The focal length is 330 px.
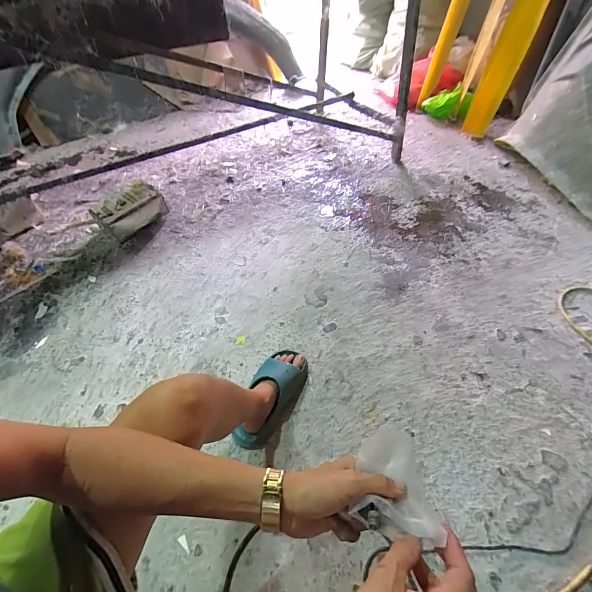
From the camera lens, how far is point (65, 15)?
807mm

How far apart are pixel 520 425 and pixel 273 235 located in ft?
3.125

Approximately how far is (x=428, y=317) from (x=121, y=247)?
43.44 inches

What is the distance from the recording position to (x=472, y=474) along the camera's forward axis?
0.729m

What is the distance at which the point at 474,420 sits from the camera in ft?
2.629

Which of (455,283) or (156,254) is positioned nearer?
(455,283)

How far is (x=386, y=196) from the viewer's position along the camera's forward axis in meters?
1.408

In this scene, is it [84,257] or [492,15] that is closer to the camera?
[84,257]

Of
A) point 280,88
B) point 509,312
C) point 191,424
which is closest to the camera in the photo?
point 191,424

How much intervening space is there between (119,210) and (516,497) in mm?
1446

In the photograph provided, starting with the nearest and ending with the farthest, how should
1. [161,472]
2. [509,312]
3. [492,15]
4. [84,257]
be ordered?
[161,472], [509,312], [84,257], [492,15]

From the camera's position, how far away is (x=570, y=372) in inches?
33.89

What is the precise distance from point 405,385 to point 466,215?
31.90 inches

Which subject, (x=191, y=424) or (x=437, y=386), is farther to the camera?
(x=437, y=386)

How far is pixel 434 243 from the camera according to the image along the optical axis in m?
1.207

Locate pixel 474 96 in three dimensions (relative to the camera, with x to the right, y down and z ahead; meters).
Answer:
(0.894, -0.998, 1.643)

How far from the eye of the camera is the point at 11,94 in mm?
1472

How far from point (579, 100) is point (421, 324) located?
1.021 m

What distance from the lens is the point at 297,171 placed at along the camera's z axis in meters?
1.541

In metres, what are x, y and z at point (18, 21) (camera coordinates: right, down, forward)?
(-0.610, -0.603, 0.724)

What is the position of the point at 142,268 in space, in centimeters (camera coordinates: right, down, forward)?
(-54.8, -9.9, 117.2)

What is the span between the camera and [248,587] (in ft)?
2.040

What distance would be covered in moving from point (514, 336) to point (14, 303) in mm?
1548
